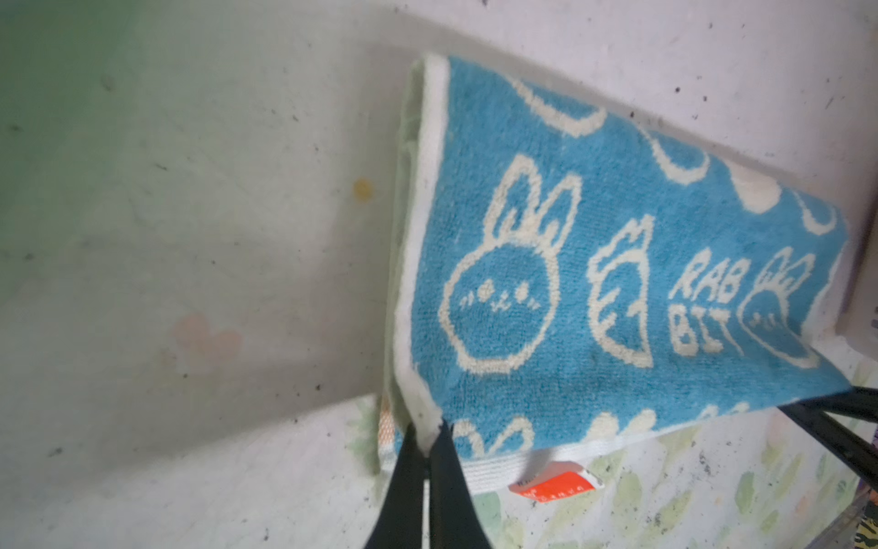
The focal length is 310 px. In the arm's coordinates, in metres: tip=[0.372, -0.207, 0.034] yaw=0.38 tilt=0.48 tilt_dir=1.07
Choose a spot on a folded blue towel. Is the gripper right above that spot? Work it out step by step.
Folded blue towel: at (617, 285)
Where the gripper would land: (403, 401)
Error right in the image ~ 0.084 m
Error up in the image ~ 0.038 m
Image right, in the arm's axes = (cos(yaw), sin(yaw)) = (cos(0.38), sin(0.38)) = (0.929, 0.371)
Image up, in the arm's axes = (-sin(yaw), cos(yaw)) = (-0.371, 0.929)
Move = error right * image right + error up * image up = 0.084 * (0.929, 0.371) + 0.038 * (-0.371, 0.929) = (0.064, 0.066) m
New position = tip + move = (0.372, -0.207) + (0.064, 0.066) = (0.436, -0.141) m
Length of the move = sqrt(0.064**2 + 0.066**2) = 0.092 m
Lined up (within 0.02 m)? 0.092 >= 0.02, so no
